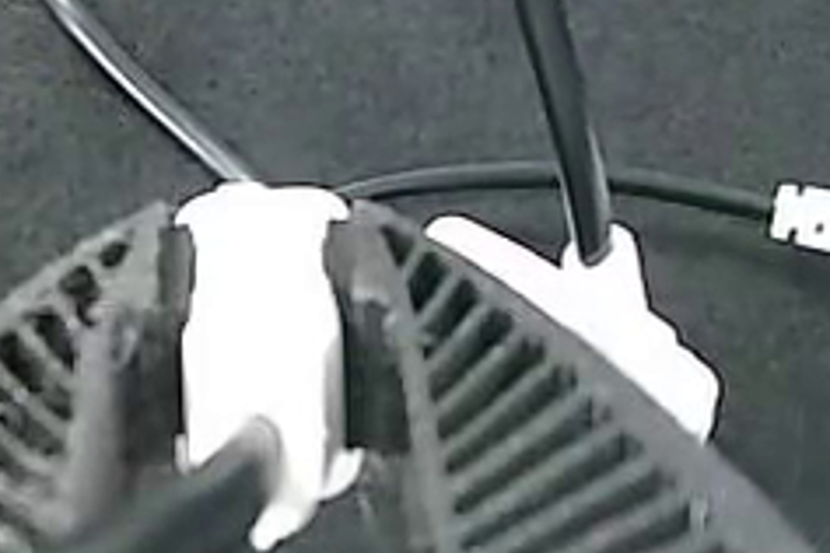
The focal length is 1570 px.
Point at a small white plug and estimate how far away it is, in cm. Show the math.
Position in the image: (253, 365)
Endpoints: (180, 367), (344, 367)
Apparent size = 344 - 180 = 164 px
Actual size ~ 1.3 cm
Depth = focal length * actual size / apparent size = 1570 * 1.3 / 164 = 12.4 cm
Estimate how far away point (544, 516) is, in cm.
9.7
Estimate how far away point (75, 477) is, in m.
0.100
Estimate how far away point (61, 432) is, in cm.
10.4
